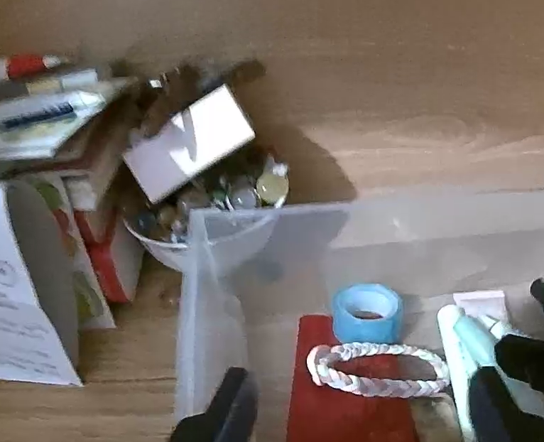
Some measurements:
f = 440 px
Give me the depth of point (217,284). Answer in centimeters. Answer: Close to 23.2 cm.
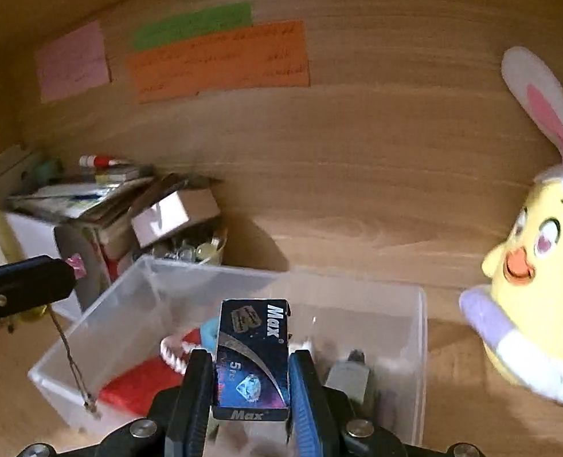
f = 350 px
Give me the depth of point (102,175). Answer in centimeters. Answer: Close to 37.7 cm.
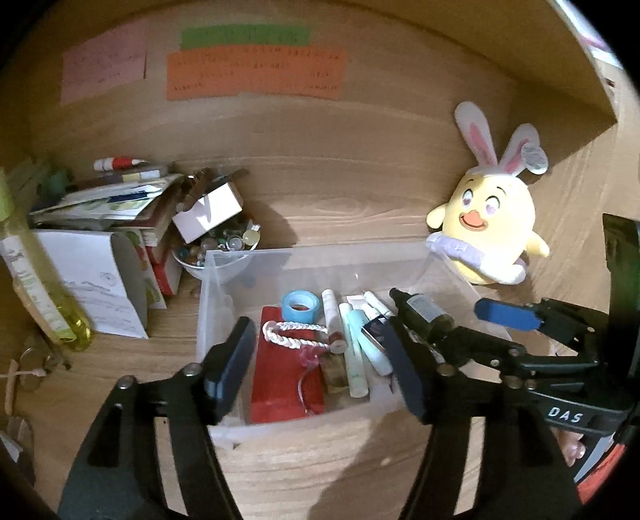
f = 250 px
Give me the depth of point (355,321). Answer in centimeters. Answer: Close to 22.4 cm.
